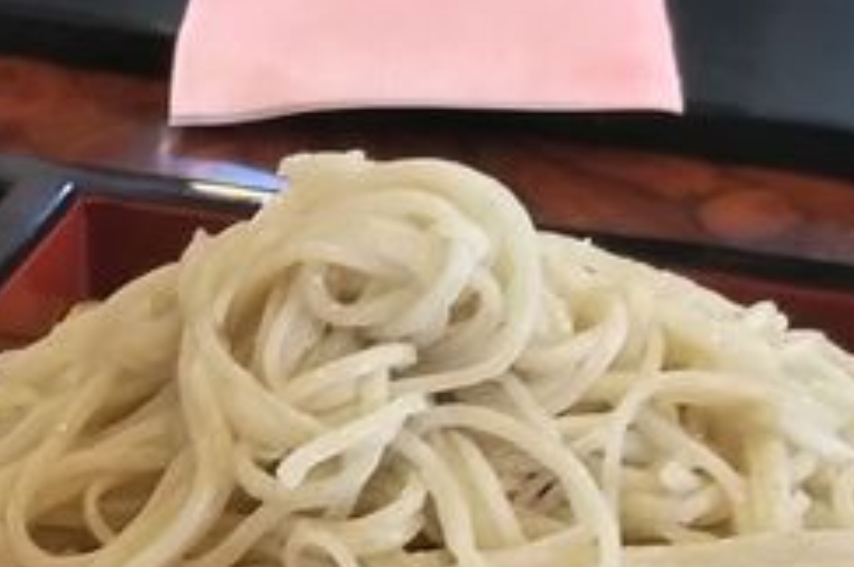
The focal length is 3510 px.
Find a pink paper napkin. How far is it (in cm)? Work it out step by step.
Location: (421, 36)
Opposite edges: (180, 36), (670, 33)
Span in pixels = sqrt((670 - 180)**2 + (36 - 33)**2) = 490 px
Actual span ~ 9.7 cm
Distance from the camera = focal length * actual span / span in pixels = 3510 * 9.7 / 490 = 69.5 cm
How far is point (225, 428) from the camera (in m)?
0.443
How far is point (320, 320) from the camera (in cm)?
45.0
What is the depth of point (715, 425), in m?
0.459
